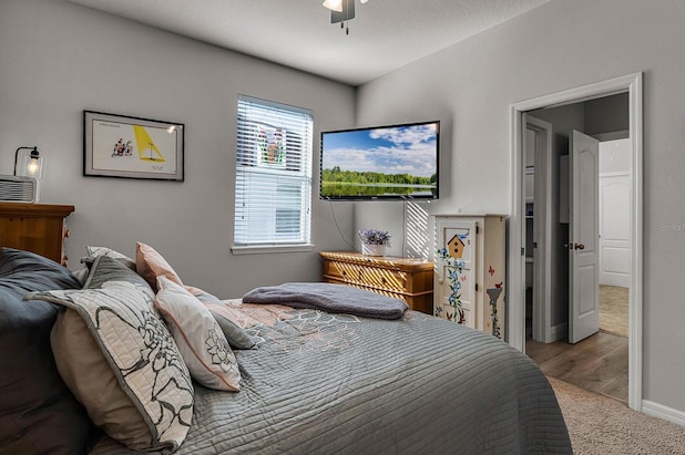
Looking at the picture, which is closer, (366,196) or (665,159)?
(665,159)

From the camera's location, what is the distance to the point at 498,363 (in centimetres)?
139

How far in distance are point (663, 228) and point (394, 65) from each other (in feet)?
9.29

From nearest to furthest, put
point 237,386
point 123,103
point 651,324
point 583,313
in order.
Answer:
point 237,386 < point 651,324 < point 123,103 < point 583,313

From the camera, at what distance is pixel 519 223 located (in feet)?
10.1

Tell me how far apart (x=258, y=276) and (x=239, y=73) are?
2.02 meters

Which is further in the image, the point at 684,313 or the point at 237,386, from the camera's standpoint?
the point at 684,313

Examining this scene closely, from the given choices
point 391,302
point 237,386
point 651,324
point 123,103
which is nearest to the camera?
point 237,386

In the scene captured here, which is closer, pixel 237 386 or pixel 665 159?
pixel 237 386

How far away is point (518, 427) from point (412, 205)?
9.30ft

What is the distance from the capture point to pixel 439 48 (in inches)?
142

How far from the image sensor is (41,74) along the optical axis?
2738 millimetres

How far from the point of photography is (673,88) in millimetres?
2233

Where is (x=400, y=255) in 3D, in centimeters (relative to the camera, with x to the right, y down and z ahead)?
(64, 30, 411)

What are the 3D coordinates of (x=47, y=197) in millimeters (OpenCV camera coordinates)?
(-2172, -220, 2770)

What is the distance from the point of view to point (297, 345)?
1.47m

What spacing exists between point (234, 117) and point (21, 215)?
6.69 ft

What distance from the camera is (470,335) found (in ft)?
5.14

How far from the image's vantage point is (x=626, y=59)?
2.43m

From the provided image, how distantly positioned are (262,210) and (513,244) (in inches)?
95.4

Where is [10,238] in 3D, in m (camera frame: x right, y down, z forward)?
(-1.76, 0.06, 2.00)

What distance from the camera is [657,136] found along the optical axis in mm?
2293

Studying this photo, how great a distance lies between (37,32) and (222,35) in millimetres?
1326
